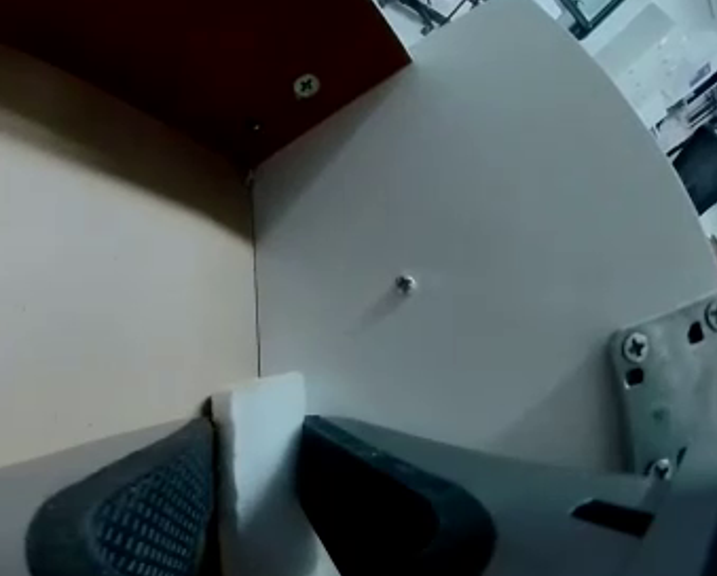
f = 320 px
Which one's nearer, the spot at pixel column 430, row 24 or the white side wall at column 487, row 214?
The white side wall at column 487, row 214
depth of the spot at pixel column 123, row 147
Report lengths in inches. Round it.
4 inches
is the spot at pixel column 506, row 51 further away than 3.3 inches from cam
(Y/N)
Y
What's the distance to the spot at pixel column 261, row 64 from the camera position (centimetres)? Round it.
11 centimetres
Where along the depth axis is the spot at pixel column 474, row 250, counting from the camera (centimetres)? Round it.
11 centimetres
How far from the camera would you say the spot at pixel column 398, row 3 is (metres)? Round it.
2.07 metres
